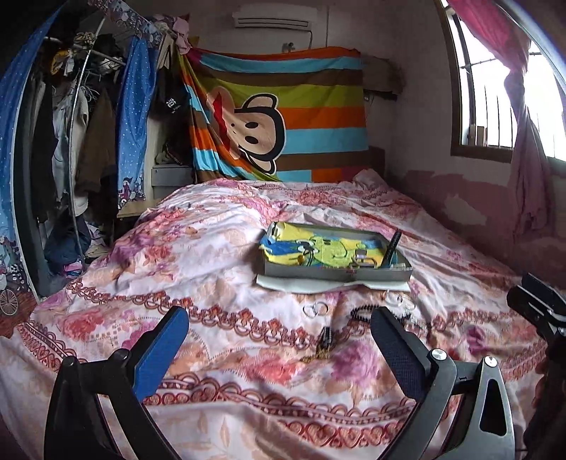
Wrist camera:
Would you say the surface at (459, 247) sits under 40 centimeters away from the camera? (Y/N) N
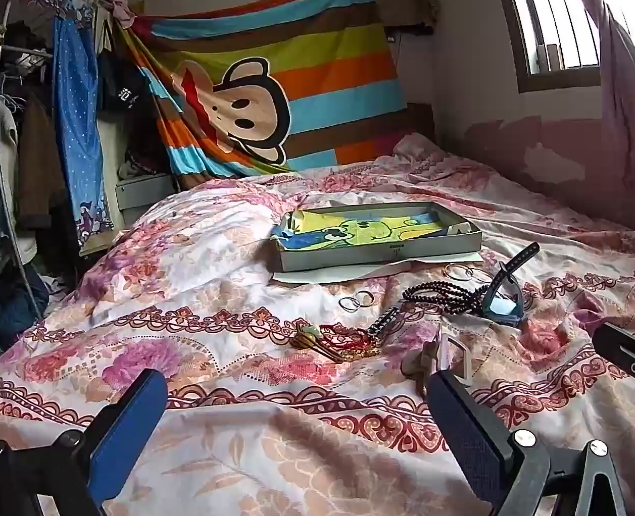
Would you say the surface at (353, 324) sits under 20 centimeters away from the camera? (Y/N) N
